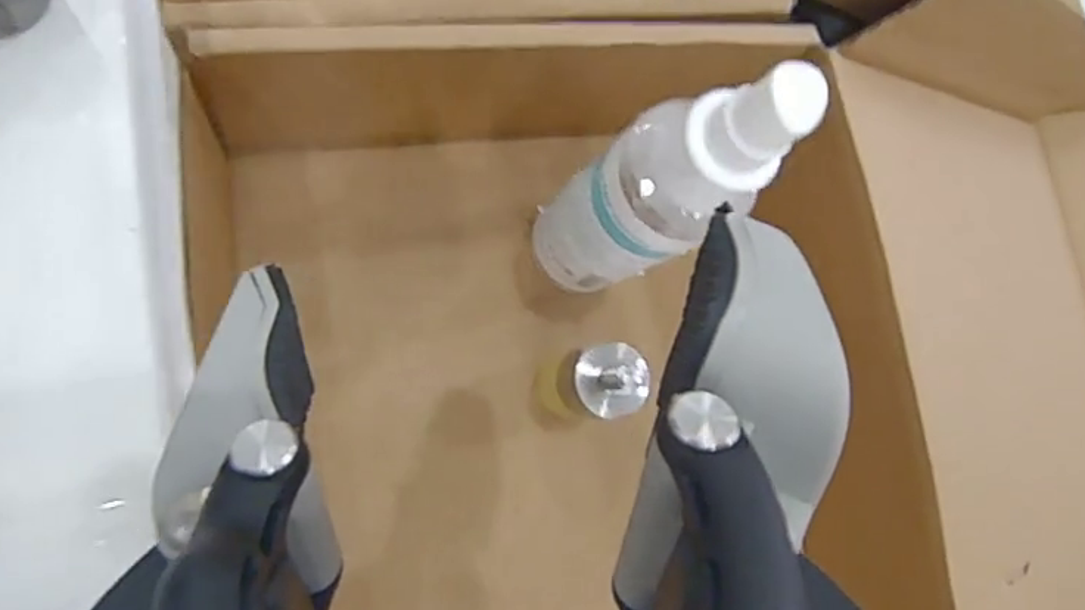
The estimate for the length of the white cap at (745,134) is three centimetres.
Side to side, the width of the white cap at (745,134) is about two centimetres.
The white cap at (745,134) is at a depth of sixteen centimetres.
